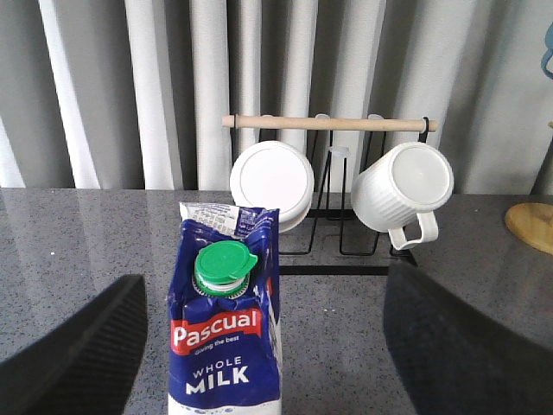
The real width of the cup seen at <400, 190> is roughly 11 centimeters.
